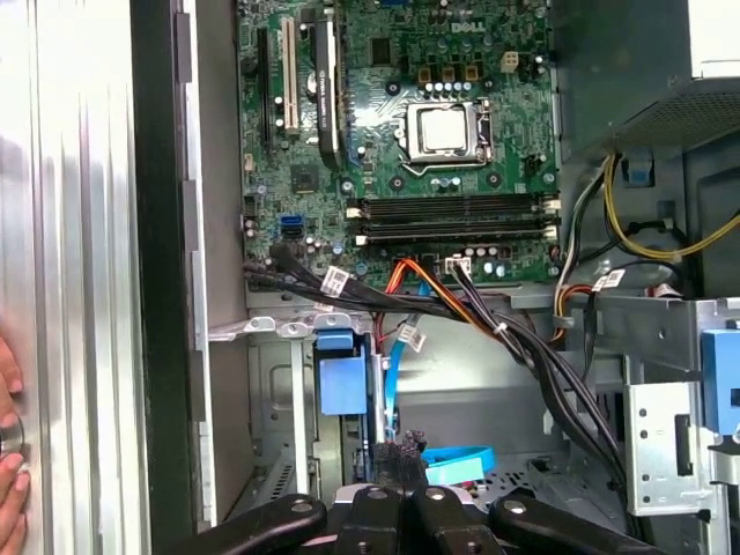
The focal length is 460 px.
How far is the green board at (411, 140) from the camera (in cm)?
35.9
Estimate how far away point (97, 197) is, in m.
0.37
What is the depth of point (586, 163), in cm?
36.5
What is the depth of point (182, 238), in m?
0.20
